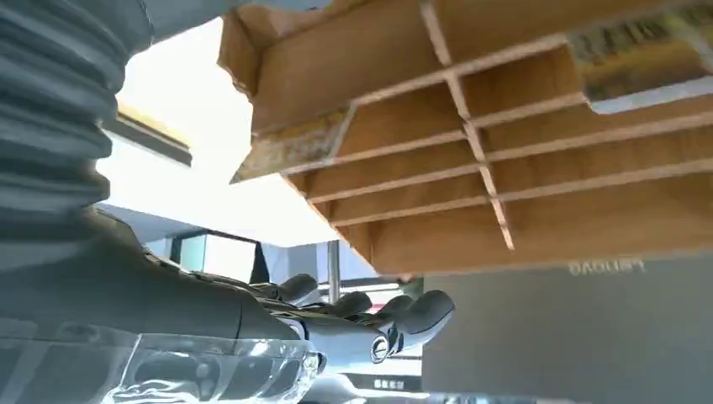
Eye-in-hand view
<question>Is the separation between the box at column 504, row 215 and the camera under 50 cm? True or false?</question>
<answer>True</answer>
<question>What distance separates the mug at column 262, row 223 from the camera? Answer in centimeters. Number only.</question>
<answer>No mug in view</answer>
